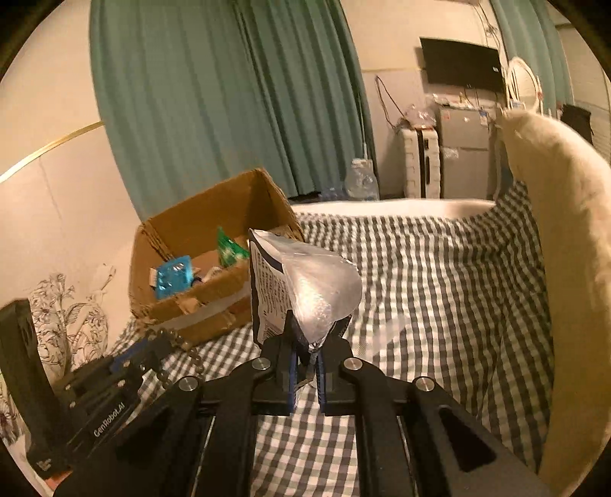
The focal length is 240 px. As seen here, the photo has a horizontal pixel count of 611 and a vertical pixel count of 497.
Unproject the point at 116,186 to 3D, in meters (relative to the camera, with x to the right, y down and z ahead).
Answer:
(-0.767, -0.285, 0.699)

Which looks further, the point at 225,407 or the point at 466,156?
the point at 466,156

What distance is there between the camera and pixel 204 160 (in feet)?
4.054

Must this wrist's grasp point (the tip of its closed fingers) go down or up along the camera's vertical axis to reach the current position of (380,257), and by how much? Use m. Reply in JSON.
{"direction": "up", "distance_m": 0.035}

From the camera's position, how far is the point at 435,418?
0.159ft

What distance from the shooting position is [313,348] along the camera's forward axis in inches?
3.57

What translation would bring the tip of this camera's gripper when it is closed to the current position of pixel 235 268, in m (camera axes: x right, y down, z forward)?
(-0.084, -0.022, 0.143)

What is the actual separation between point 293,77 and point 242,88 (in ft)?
1.542

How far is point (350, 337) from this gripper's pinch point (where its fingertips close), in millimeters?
198

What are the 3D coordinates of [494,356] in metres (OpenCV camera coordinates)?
(0.241, 0.126, 0.206)

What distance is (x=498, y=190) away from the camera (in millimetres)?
1432

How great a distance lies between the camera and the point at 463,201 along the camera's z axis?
1.591ft

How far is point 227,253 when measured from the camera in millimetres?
288

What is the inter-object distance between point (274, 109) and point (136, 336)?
214.8cm

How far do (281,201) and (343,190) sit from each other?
57.43 inches

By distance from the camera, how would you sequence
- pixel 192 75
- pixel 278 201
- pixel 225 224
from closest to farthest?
pixel 278 201
pixel 225 224
pixel 192 75

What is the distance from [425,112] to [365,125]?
1.886 ft

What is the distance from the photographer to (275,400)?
67 millimetres

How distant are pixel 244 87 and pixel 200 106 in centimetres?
66.1

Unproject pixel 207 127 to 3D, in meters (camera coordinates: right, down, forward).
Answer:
(-0.603, -0.798, 1.211)

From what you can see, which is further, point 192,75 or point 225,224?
point 192,75

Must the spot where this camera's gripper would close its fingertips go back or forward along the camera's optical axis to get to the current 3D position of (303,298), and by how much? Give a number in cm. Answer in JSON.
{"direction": "back", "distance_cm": 3.6}

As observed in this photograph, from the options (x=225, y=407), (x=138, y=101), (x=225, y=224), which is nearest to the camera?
(x=225, y=407)

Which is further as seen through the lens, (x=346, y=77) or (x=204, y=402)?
(x=346, y=77)

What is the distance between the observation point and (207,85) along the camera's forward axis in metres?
1.145

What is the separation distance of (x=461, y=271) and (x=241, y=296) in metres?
0.353

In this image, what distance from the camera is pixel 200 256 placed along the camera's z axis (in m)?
0.491
